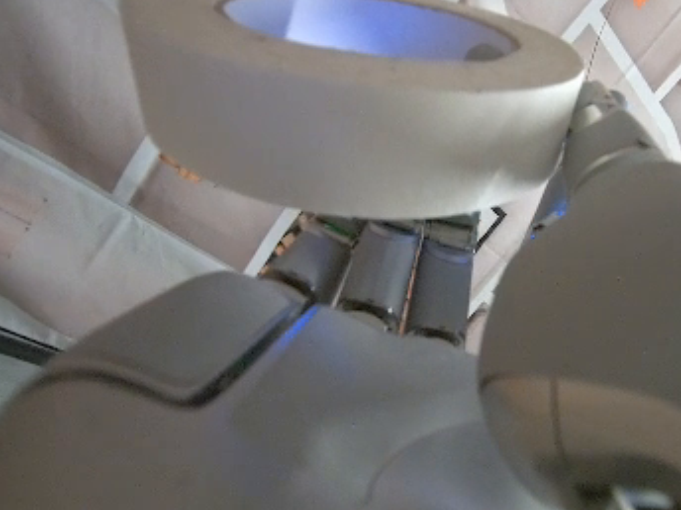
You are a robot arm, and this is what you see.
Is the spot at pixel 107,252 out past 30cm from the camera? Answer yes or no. yes
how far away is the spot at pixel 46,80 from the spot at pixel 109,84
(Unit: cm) It's about 5cm.
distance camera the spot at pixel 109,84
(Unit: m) About 0.52m.
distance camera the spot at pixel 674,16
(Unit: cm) 47cm.
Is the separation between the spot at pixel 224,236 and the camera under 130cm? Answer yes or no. yes
